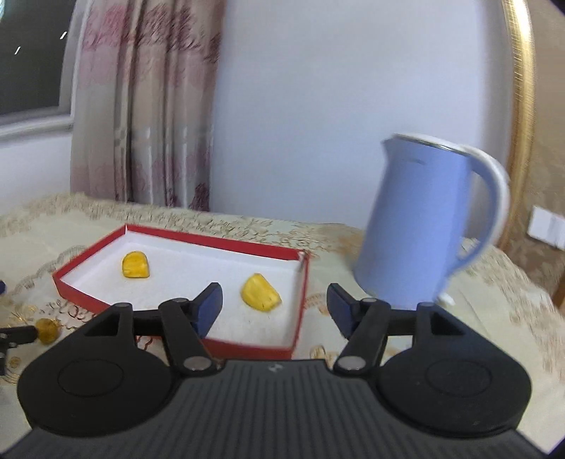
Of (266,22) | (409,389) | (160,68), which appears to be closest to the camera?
(409,389)

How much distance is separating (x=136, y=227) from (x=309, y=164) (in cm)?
78.1

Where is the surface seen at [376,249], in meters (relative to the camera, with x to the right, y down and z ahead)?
(0.142, 0.036, 0.347)

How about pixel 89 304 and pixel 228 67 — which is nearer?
pixel 89 304

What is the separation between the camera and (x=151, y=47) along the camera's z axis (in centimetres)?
70.2

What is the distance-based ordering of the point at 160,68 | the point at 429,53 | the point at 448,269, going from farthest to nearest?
the point at 160,68 → the point at 429,53 → the point at 448,269

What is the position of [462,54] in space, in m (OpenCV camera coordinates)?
(0.623, -0.563, 0.566)

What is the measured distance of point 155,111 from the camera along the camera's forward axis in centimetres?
83.3

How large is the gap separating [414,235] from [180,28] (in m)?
1.129

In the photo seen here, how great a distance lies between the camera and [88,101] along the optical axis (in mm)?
671

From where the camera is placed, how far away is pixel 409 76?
28.12 inches

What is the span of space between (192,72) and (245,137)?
1.295ft

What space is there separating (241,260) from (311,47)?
3.053 ft

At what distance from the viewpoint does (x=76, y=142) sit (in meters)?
0.736

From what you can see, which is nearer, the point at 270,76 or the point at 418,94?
the point at 418,94

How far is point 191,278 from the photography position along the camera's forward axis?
34.4 cm

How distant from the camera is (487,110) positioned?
0.578 metres

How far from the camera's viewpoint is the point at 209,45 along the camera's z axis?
1.027 metres

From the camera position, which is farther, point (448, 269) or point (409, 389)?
point (448, 269)

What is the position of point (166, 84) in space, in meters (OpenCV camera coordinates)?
(-0.424, -0.543, 0.863)

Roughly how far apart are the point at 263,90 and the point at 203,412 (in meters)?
1.196

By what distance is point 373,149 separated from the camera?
2.912 ft

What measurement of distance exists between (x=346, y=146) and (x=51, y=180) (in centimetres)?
118.1
